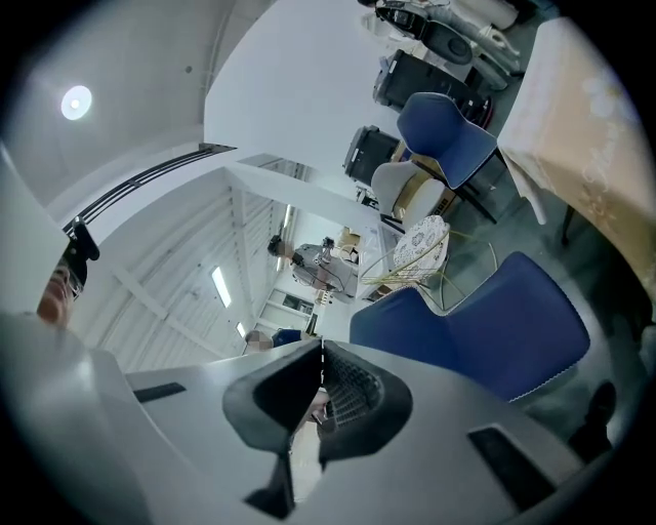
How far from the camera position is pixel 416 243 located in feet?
2.698

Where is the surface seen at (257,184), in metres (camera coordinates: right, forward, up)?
(-0.745, 1.539, 0.931)

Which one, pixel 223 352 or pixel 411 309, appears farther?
pixel 223 352

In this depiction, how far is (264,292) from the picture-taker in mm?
5045

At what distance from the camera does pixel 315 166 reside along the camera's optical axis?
2.086 m

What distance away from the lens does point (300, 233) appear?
5239mm

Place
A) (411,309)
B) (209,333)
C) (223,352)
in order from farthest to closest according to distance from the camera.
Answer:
1. (223,352)
2. (209,333)
3. (411,309)

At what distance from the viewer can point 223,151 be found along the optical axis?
6.895ft

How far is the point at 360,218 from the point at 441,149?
97.6 centimetres

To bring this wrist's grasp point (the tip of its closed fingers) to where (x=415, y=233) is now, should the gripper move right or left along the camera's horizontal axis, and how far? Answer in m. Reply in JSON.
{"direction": "right", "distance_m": 0.568}

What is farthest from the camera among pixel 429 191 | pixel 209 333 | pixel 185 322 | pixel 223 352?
pixel 223 352

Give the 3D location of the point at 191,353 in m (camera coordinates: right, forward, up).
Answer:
(-2.436, 2.089, -1.579)

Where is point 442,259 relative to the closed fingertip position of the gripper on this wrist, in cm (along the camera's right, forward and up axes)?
(51.2, 46.4, 8.4)

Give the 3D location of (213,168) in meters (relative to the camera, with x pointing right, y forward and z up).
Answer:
(-1.180, 1.281, 1.051)

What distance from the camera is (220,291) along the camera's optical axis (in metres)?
2.208

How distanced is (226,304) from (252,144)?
276.2cm

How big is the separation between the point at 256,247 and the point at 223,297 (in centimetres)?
184.1

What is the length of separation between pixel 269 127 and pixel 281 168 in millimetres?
1282

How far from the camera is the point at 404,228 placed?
1.113 metres

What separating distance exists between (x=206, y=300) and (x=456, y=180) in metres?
3.472

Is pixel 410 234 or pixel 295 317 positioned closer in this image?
pixel 410 234

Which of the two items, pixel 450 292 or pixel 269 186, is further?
pixel 269 186

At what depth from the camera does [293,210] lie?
4.622 m

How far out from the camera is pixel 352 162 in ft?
4.358

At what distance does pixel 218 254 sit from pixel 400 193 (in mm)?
2725

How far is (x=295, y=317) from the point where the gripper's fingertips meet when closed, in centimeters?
506.3

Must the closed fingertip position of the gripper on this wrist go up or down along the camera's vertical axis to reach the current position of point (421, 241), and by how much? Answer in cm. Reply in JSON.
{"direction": "up", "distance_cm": 19.8}
